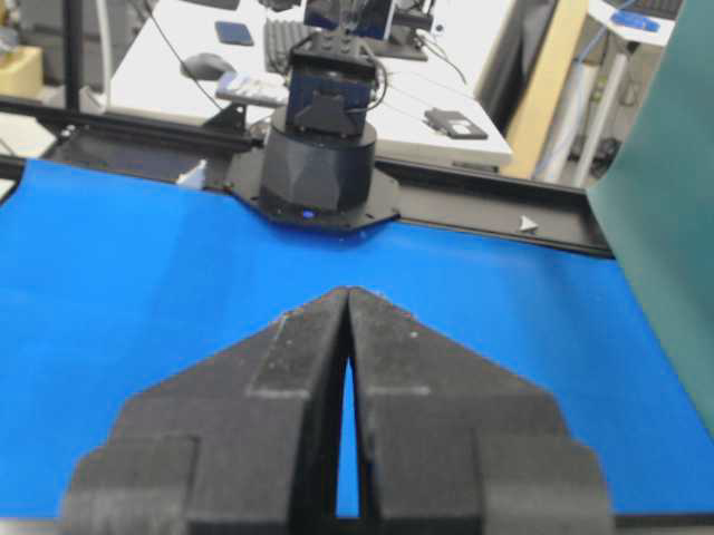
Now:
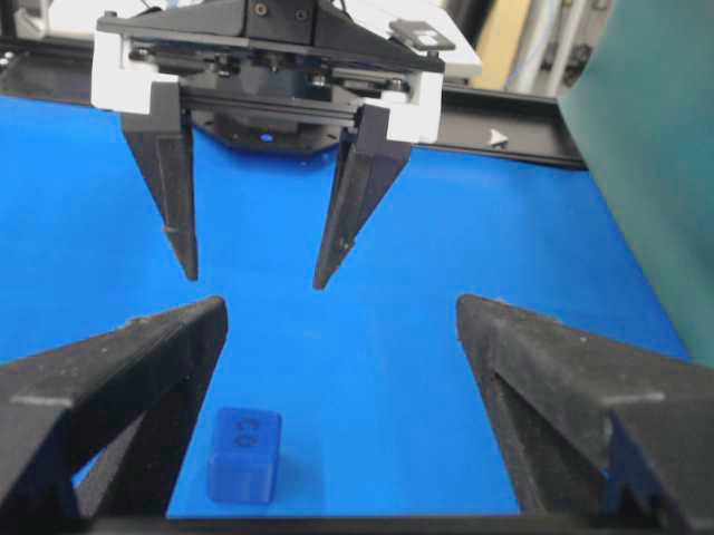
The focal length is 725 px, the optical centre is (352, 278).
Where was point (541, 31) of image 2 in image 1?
[569, 124]
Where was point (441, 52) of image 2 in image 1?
[473, 142]
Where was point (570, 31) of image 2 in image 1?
[598, 124]
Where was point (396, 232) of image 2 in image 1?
[428, 309]
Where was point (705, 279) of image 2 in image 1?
out of view
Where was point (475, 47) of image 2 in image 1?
[505, 136]
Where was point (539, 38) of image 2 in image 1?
[567, 130]
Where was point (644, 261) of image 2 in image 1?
[669, 349]
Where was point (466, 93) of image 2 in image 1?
[496, 180]
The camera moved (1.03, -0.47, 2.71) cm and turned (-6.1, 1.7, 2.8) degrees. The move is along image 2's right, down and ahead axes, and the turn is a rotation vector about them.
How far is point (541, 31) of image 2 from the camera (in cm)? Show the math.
Same point in image 1: (569, 124)
Lens distortion: small
Without the rotation = (569, 124) rotated by (6.1, -1.7, -2.8) degrees = (542, 33)
Disparity in y = 33 - 31 = 2 px, too small to triangulate
Depth ≈ 292.4 cm
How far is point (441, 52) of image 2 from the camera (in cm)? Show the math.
Same point in image 1: (473, 142)
Lens distortion: small
Without the rotation = (473, 142) rotated by (6.1, -1.7, -2.8) degrees = (445, 56)
Disparity in x = 445 - 441 = 4 px, too small to triangulate
Depth ≈ 122.8 cm
